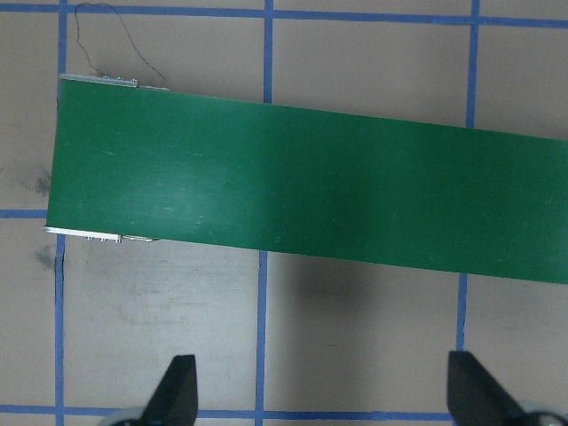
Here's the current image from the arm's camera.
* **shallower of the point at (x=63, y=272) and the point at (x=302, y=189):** point at (x=302, y=189)
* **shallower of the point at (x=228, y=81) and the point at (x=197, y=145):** point at (x=197, y=145)
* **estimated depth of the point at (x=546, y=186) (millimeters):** 430
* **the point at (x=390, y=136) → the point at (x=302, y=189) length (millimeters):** 108
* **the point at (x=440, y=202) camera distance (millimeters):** 430
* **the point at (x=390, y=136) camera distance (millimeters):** 428
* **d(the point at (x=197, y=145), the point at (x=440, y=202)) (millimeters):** 259
